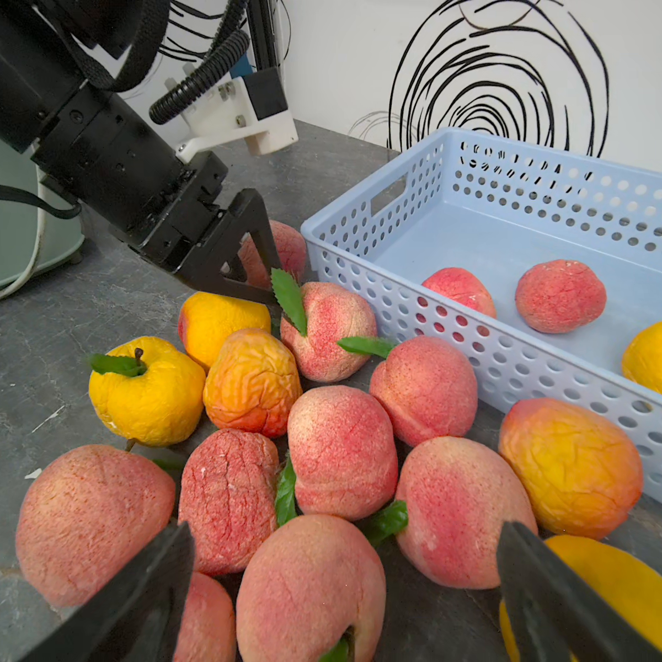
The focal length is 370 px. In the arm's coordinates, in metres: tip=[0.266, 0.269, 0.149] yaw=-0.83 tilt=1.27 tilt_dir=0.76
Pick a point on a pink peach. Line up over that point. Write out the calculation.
Pink peach: at (342, 447)
Where the gripper would land: (361, 616)
Gap right in the image ≈ -0.008 m
Gap up in the image ≈ 0.065 m
Image right, in the arm's axes = (cos(yaw), sin(yaw)) = (cos(-0.83), sin(-0.83)) = (0.675, -0.738)
Image up, in the arm's axes = (-sin(yaw), cos(yaw)) = (0.738, 0.675)
Move = gap right × image right + gap up × image up = -0.008 × (0.675, -0.738) + 0.065 × (0.738, 0.675) = (0.043, 0.050) m
New position = tip + move = (0.266, 0.269) + (0.043, 0.050) = (0.309, 0.319) m
Distance to move = √(0.043² + 0.050²) = 0.066 m
Lined up to begin with (within 0.02 m)? 0.066 ≥ 0.02, so no
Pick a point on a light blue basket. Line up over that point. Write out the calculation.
Light blue basket: at (501, 205)
Where the gripper would land: (361, 616)
Gap right in the image ≈ 0.170 m
Gap up in the image ≈ 0.370 m
Image right, in the arm's axes = (cos(yaw), sin(yaw)) = (cos(-0.83), sin(-0.83)) = (0.675, -0.738)
Image up, in the arm's axes = (-sin(yaw), cos(yaw)) = (0.738, 0.675)
Move = gap right × image right + gap up × image up = 0.170 × (0.675, -0.738) + 0.370 × (0.738, 0.675) = (0.388, 0.124) m
New position = tip + move = (0.266, 0.269) + (0.388, 0.124) = (0.654, 0.393) m
Distance to move = √(0.388² + 0.124²) = 0.407 m
Lined up to begin with (within 0.02 m)? 0.407 ≥ 0.02, so no
